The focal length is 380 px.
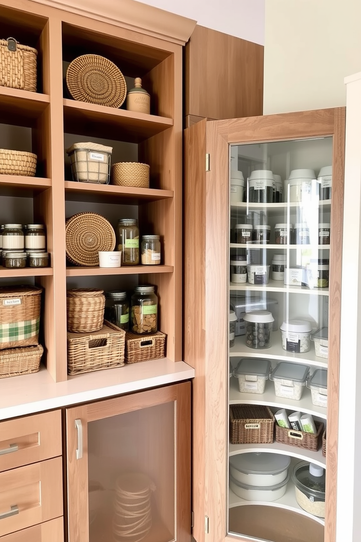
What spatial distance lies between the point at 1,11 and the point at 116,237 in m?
0.93

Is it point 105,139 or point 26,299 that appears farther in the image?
point 105,139

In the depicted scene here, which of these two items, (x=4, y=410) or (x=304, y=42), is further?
(x=304, y=42)

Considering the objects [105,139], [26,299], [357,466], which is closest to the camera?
[357,466]

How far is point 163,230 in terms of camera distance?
174 centimetres

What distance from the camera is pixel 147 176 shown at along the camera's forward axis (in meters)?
1.65

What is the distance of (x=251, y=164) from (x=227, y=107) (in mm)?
429

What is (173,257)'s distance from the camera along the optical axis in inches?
65.3

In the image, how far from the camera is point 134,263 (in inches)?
66.6

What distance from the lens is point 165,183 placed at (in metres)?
1.71

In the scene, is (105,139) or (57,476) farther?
(105,139)

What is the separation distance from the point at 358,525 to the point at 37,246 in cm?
148

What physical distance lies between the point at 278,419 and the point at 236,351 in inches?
14.5

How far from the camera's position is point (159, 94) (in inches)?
68.3

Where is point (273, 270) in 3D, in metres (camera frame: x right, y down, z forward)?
(0.38, 0.00, 1.54)

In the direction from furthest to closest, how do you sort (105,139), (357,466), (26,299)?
(105,139), (26,299), (357,466)

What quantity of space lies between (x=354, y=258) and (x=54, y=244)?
1048 millimetres

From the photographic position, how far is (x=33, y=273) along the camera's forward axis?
4.56 ft

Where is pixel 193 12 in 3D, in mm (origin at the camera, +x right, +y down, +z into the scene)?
(72, -1437, 2119)

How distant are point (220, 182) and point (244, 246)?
273mm

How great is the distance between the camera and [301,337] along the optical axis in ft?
5.01

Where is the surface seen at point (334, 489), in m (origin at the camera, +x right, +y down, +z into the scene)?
(0.55, 0.77, 1.35)

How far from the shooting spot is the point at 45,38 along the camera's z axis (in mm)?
1416
